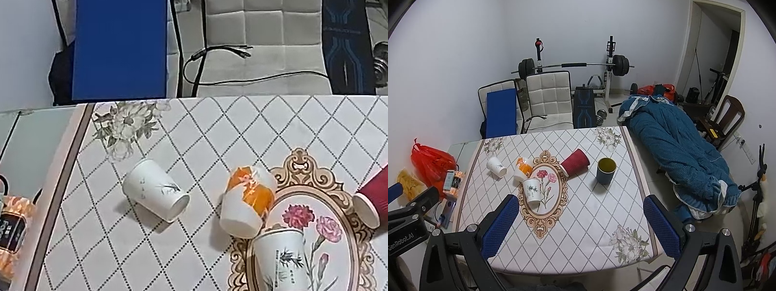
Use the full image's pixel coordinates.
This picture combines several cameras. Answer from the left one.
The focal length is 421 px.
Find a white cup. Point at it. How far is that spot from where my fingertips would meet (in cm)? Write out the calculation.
Where the fingertips would meet: pixel (217, 281), depth ≈ 13.1 cm
White cup: pixel (156, 190), depth ≈ 61.6 cm
Forward = object depth − fingertip depth = 61.6 − 13.1 = 48.5 cm
Right of the fingertips ≈ -9.1 cm
Down from the fingertips ≈ -0.7 cm
Distance = √(forward² + right² + down²) = √(48.5² + (-9.1)² + (-0.7)²) = 49.4 cm
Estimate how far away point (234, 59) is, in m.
1.344
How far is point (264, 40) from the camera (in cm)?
136.6
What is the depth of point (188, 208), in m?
0.659
